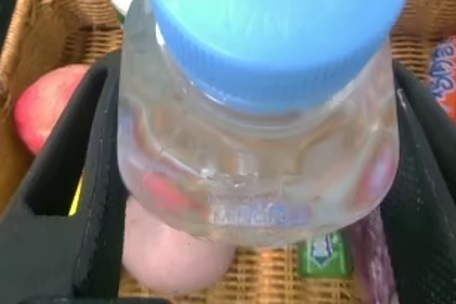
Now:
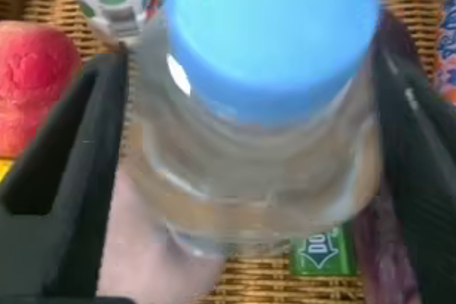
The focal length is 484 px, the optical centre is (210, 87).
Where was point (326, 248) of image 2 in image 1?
[327, 252]
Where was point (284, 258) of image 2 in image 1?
[293, 263]
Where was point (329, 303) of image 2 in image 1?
[330, 300]
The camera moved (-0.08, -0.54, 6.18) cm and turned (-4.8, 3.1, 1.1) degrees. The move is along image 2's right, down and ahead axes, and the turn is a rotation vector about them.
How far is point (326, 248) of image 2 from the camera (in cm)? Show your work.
In image 1: (327, 252)
Lens distortion: small
With the camera's turn undone = (327, 252) rotated by (4.8, -3.1, -1.1) degrees = (300, 204)
Parallax in y = 204 - 248 = -44 px
Pixels from centre = 204 - 87 = 117 px
Depth = (focal length * move down - pixels from centre * move ahead) / parallax = (484 * (-0.54) - 117 * 6.18) / (-44) = (-261.36 - 723.06) / (-44) = -984.42 / (-44) = 22.4 cm
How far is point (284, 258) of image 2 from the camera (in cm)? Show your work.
In image 1: (293, 263)
Lens distortion: small
With the camera's turn undone = (293, 263) rotated by (4.8, -3.1, -1.1) degrees = (267, 216)
Parallax in y = 216 - 258 = -42 px
Pixels from centre = 216 - 87 = 129 px
Depth = (focal length * move down - pixels from centre * move ahead) / parallax = (484 * (-0.54) - 129 * 6.18) / (-42) = (-261.36 - 797.22) / (-42) = -1058.58 / (-42) = 25.2 cm
